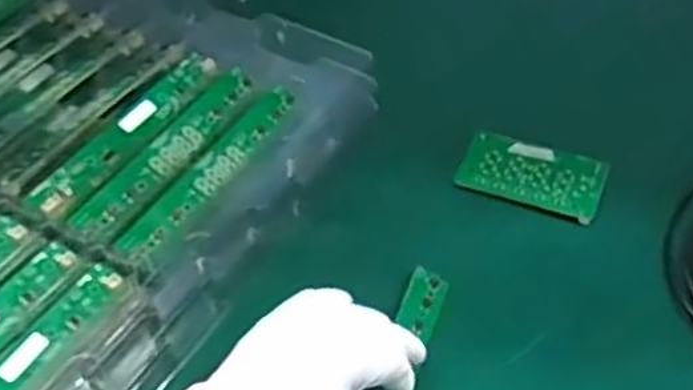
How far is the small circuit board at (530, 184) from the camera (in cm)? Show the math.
Opposite edges: (465, 153), (602, 195)
Physical size ≈ 10.9 cm
Size in the image = √((602 - 465)² + (195 - 153)²) = 143 px
Focal length ≈ 850 px
Distance = focal length · physical size / size in the image = 850 · 10.9 / 143 = 64.8 cm
